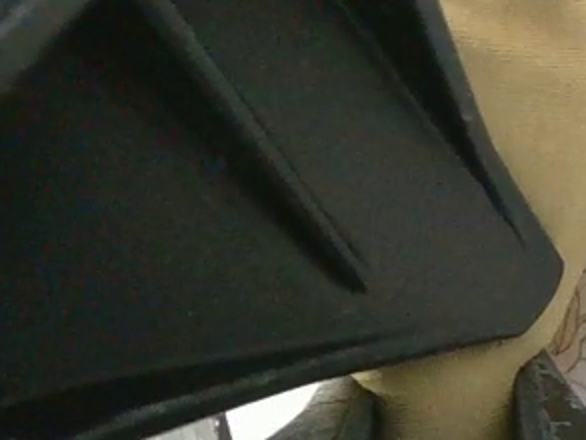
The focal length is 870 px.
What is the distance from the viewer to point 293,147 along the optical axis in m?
0.09

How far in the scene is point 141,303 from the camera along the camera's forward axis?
3.47 inches

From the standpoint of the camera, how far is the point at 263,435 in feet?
0.76

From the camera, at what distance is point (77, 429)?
0.08 m

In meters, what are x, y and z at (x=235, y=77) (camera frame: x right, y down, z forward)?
(-0.005, -0.014, 0.086)

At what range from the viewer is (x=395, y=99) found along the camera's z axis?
9.7 cm

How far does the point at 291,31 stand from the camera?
8.8cm

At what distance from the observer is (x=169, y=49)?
0.251ft

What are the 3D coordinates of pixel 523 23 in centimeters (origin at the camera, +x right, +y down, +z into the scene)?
(3.1, -2.7, 11.4)

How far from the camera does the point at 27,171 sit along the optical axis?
8.0 cm

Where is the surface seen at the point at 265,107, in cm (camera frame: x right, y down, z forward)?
(-0.2, -1.1, 8.9)

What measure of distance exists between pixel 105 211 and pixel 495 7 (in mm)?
58

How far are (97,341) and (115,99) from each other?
2.3 cm

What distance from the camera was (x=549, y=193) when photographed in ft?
0.39

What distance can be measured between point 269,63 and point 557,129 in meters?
0.05

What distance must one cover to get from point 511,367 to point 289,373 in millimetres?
39

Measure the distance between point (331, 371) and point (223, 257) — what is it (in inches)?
0.77
